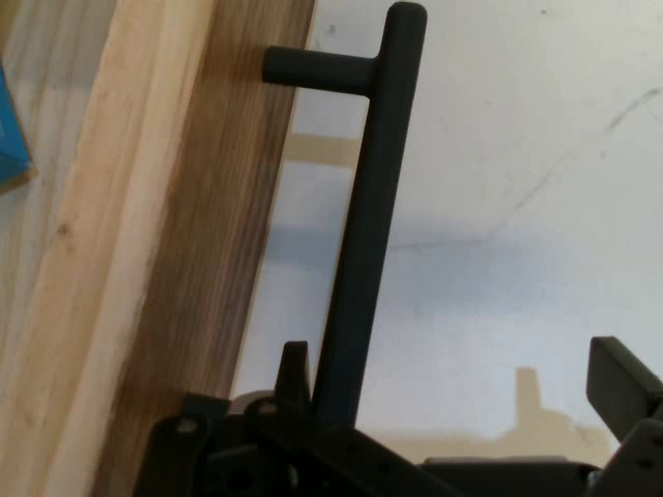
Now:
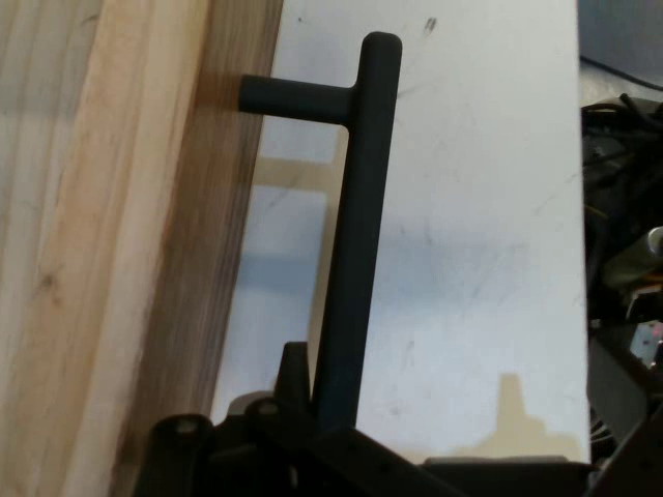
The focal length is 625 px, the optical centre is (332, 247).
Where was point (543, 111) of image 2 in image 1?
out of view
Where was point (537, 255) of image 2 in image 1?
out of view
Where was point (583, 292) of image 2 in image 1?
out of view
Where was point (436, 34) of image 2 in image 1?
out of view
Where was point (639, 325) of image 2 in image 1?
out of view
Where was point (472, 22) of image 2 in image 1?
out of view
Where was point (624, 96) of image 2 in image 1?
out of view
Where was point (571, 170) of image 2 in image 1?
out of view
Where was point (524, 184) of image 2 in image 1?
out of view
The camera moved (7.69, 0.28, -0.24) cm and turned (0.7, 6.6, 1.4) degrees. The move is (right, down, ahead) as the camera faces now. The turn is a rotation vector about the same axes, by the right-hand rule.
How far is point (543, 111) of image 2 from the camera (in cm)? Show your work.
In image 1: out of view, so can't triangulate
Depth by eye ≈ 29.3 cm
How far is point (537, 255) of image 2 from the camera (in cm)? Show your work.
In image 1: out of view, so can't triangulate
Depth by eye ≈ 27.5 cm
